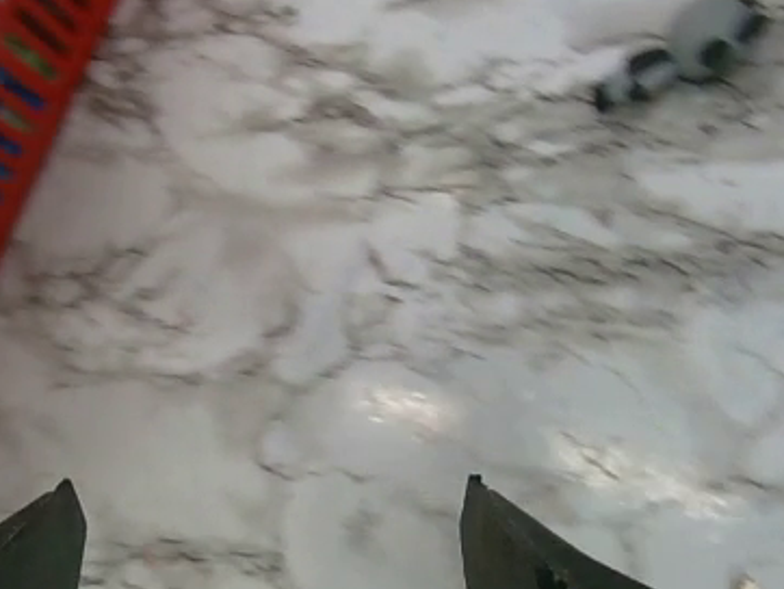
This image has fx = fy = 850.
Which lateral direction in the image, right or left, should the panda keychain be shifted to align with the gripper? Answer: Left.
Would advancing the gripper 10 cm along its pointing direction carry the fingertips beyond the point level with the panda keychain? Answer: No.
